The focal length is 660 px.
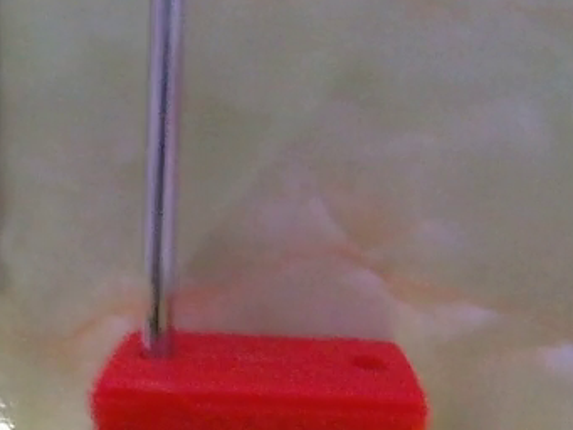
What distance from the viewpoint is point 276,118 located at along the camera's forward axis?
87mm

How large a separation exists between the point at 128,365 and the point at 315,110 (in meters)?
0.040

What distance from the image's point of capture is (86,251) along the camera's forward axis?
3.52 inches

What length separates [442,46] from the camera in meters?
0.086

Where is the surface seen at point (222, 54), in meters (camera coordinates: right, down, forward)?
(-0.008, -0.021, 0.085)

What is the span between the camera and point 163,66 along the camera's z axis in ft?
0.281

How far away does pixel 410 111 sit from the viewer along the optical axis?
0.087 meters

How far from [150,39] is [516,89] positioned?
0.048 metres

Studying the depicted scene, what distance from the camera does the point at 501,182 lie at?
8.9 cm

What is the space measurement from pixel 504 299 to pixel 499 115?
2.5cm

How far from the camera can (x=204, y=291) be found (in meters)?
0.091

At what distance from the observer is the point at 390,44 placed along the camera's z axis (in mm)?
85

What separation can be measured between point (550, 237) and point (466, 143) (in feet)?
0.058

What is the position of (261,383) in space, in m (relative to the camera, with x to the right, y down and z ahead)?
(-0.003, 0.019, 0.075)

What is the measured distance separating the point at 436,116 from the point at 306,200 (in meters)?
0.020

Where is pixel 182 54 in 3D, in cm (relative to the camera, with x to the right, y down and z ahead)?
(-1.3, -2.1, 8.5)

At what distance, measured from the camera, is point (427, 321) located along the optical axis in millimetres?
92
